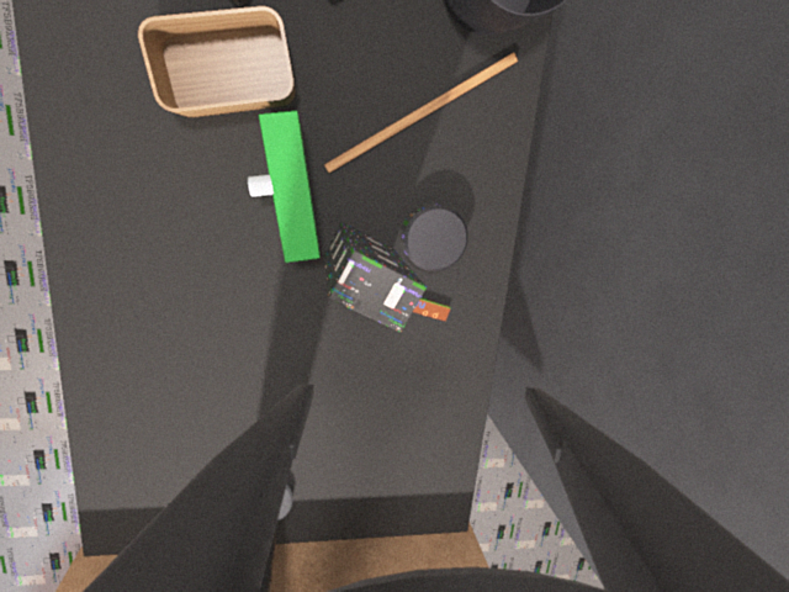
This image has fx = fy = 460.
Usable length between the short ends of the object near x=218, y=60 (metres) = 0.131
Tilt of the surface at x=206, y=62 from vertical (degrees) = 90
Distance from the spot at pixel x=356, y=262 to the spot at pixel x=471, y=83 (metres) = 0.301
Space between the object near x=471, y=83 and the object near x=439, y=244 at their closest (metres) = 0.094
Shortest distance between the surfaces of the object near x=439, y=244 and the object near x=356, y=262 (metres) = 0.011
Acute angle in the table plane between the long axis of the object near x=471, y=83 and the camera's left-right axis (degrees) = 29
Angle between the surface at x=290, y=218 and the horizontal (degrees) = 0
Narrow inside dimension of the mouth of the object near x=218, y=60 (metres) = 0.079
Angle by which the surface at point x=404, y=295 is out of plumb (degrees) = 90
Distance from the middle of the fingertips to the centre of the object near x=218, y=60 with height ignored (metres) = 0.204
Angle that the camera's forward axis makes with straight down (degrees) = 20
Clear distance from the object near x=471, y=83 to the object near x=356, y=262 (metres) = 0.062
